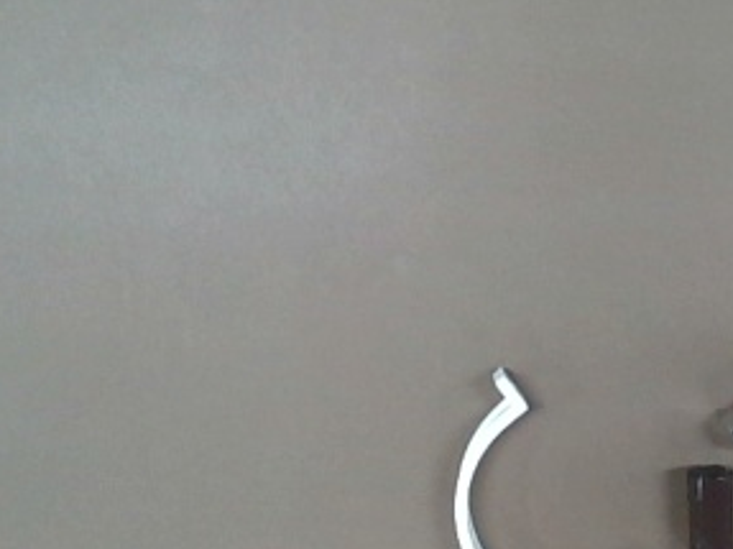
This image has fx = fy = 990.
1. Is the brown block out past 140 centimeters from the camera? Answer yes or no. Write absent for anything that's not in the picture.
no
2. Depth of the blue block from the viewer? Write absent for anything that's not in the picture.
absent
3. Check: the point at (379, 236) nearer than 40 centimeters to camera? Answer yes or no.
no
